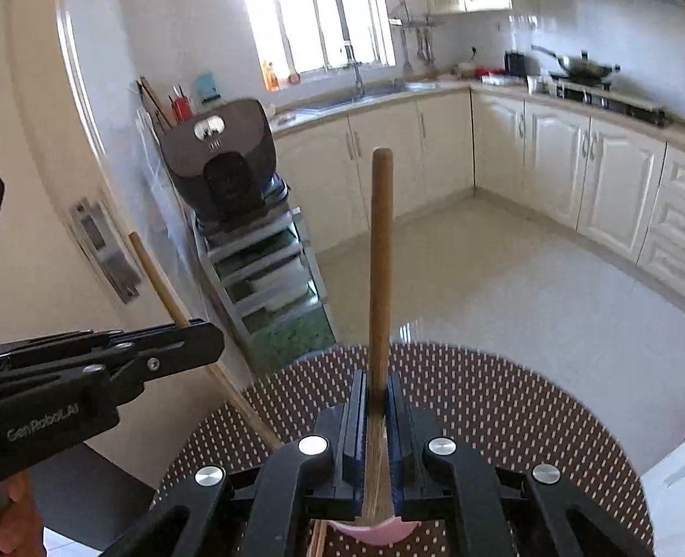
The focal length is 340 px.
- how far is point x=452, y=141 from point x=164, y=62 in real life
Report lengths in centimetres. Leave out the unit.
= 172
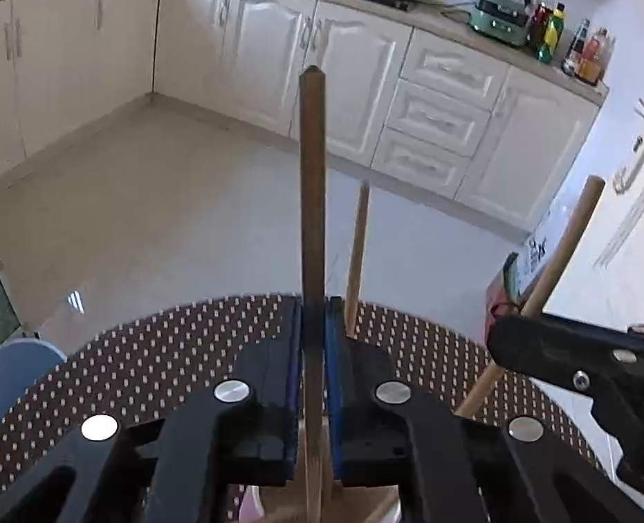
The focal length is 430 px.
- how far is the thin wooden chopstick seen at x=312, y=220 from point x=236, y=228 in real life
Report lengths in centimetres. Leave out the unit.
= 138
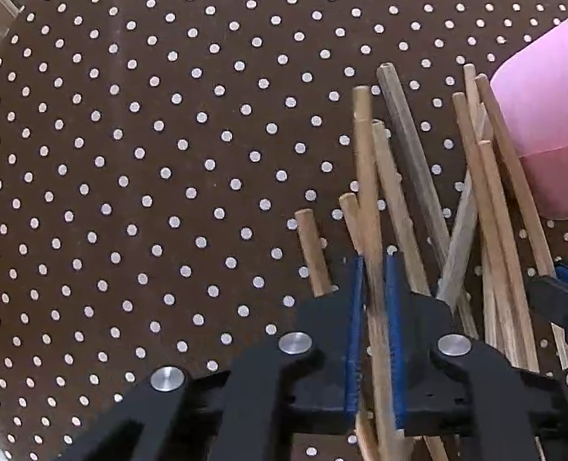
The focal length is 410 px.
- how far is point x=529, y=156 from the brown dotted table seen at x=172, y=84 in real life
Report lengths in centimetres. Leave out the unit.
= 13
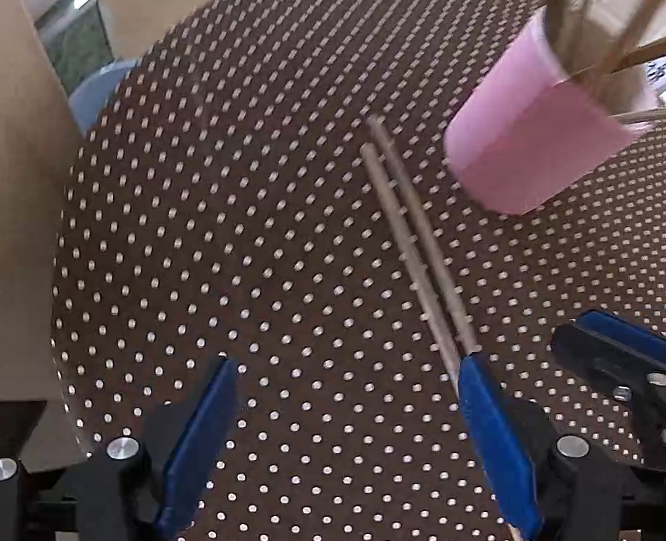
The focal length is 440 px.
- how far is the worktop seen at x=275, y=239 from point x=425, y=370 in real life
Report lengths in centimetres. Leave out the unit.
= 10
